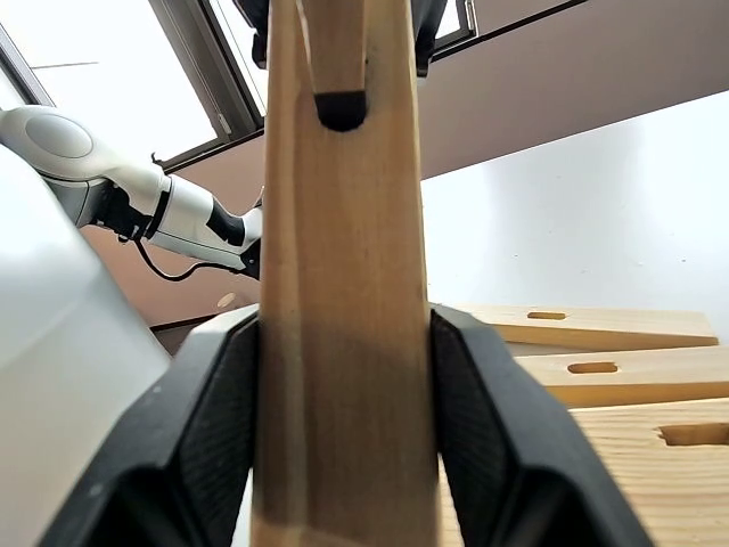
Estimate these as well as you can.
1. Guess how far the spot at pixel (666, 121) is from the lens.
Approximately 588 mm.
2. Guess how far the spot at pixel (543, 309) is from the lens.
Approximately 316 mm.
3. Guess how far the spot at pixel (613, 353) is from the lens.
Approximately 252 mm.
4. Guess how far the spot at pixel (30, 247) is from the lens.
Approximately 212 mm.
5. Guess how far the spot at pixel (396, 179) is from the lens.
Approximately 91 mm.
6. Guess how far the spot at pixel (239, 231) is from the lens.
Approximately 412 mm.
